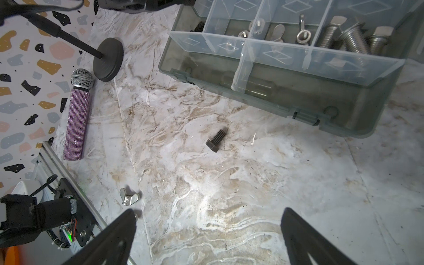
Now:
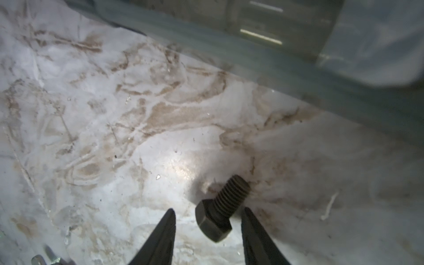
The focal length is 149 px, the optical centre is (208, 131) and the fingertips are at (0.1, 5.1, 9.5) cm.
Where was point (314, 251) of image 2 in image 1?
[250, 158]
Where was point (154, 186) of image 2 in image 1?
[189, 141]
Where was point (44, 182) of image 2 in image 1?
[136, 148]
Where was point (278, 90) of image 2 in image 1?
[235, 100]
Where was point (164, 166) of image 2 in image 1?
[195, 132]
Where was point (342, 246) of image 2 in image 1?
[259, 154]
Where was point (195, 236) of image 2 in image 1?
[205, 162]
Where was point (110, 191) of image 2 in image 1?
[169, 147]
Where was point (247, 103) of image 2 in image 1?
[225, 105]
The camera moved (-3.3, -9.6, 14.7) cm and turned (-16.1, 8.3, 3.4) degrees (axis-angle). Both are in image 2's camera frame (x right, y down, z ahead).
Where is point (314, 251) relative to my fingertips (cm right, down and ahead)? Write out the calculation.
Same point in image 1: (250, 158)
Lens distortion: small
With the camera's turn undone = (250, 158) rotated by (16.1, -8.3, -3.4) degrees = (227, 114)
Disparity in y = 114 - 251 = -137 px
Pixels from centre = 114 - 131 = -17 px
Depth = (focal length * move down - pixels from centre * move ahead) / disparity = (149 * (-9.6) - (-17) * 14.7) / (-137) = (-1430.4 - (-249.9)) / (-137) = -1180.5 / (-137) = 8.6 cm
Right of the camera ~ 6.1 cm
Down from the camera ~ 6.5 cm
Offset = (right, down, depth) - fingertips = (6.1, 6.5, 8.6) - (0.1, 5.1, 9.5) = (6.0, 1.4, -0.9) cm
Between the fingers? no
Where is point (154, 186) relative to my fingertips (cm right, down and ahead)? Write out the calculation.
Same point in image 1: (189, 141)
Lens distortion: small
With the camera's turn undone = (189, 141) rotated by (16.1, -8.3, -3.4) degrees = (165, 100)
Disparity in y = 100 - 186 = -86 px
Pixels from centre = 100 - 131 = -31 px
Depth = (focal length * move down - pixels from centre * move ahead) / disparity = (149 * (-9.6) - (-31) * 14.7) / (-86) = (-1430.4 - (-455.7)) / (-86) = -974.7 / (-86) = 11.3 cm
Right of the camera ~ -4.1 cm
Down from the camera ~ 3.9 cm
Offset = (right, down, depth) - fingertips = (-4.1, 3.9, 11.3) - (0.1, 5.1, 9.5) = (-4.2, -1.2, 1.8) cm
Between the fingers? no
